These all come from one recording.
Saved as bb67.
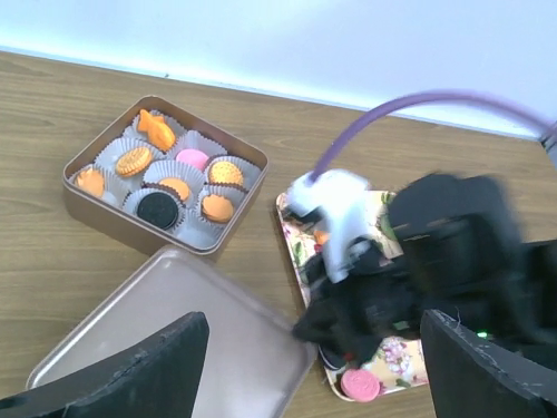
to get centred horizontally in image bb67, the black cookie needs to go right.
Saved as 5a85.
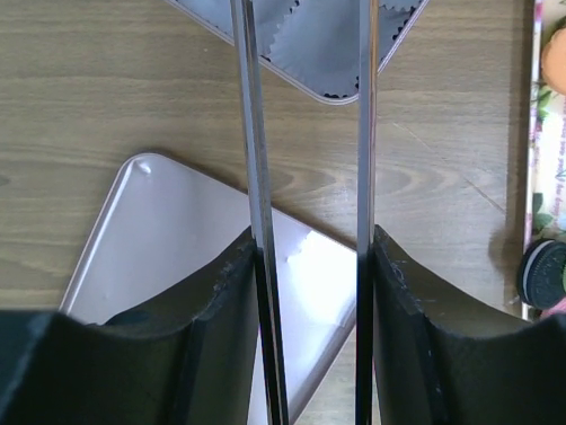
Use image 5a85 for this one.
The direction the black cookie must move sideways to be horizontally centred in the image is left.
